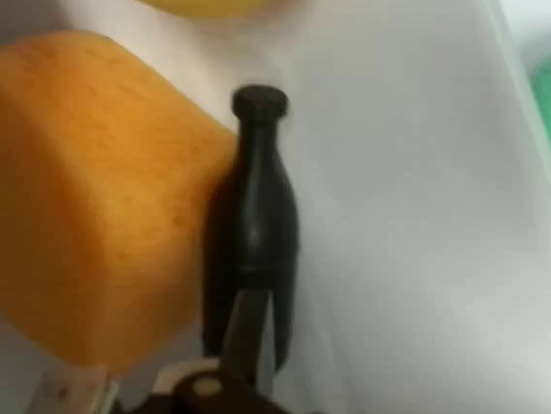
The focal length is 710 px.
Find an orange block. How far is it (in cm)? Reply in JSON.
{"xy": [88, 189], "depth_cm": 21.5}
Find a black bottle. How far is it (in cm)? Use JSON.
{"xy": [253, 219], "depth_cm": 22.9}
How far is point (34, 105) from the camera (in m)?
0.223
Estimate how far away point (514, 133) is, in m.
0.198
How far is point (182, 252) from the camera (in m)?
0.236
